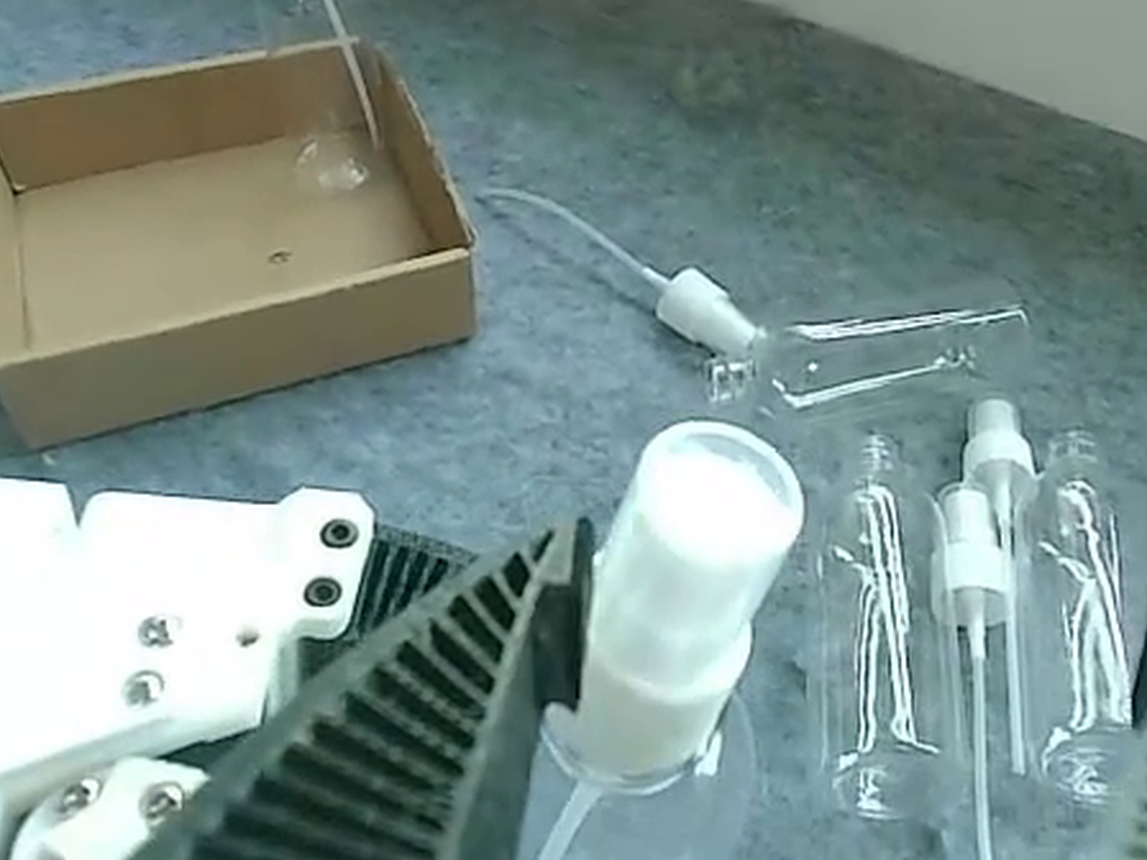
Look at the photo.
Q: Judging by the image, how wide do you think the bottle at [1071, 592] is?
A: ~3.0 cm
